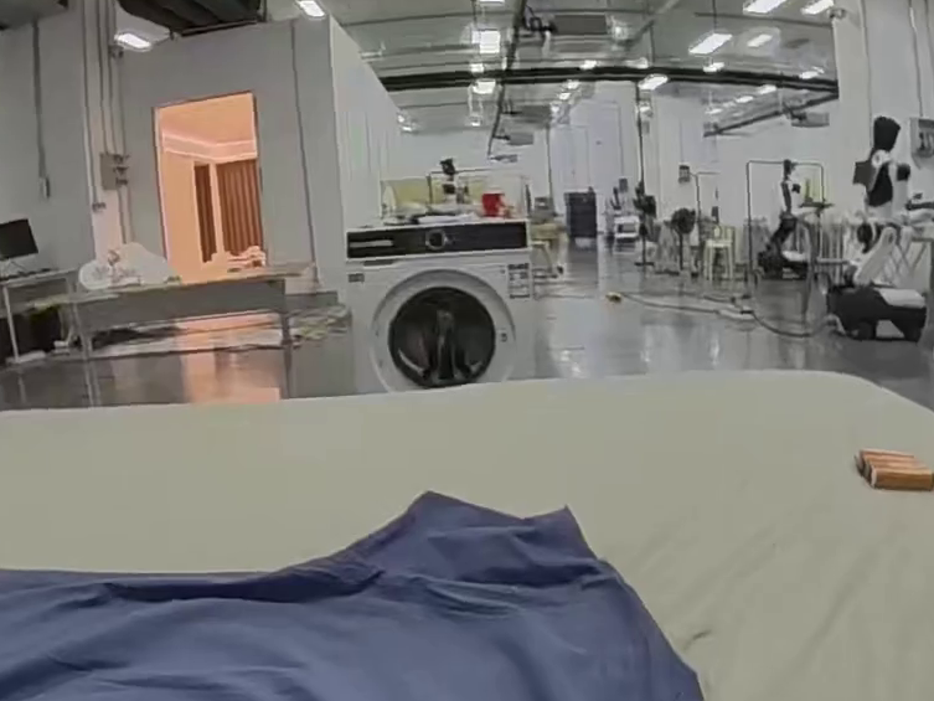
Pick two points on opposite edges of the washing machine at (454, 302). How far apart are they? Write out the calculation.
Actual span ≈ 59.4 cm
Edge pixels: (348, 306), (530, 300)
Apparent span = √((530 − 348)² + (306 − 300)²) = 182 px
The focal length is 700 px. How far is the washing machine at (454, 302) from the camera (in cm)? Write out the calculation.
Distance from the camera = focal length × actual span ÷ apparent span = 700 × 59.4 ÷ 182 = 228.5 cm
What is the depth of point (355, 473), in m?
0.843
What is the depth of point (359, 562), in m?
0.557
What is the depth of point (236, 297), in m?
2.261
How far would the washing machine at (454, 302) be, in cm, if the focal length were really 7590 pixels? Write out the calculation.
Distance from the camera = focal length × actual span ÷ apparent span = 7590 × 59.4 ÷ 182 = 2477.2 cm
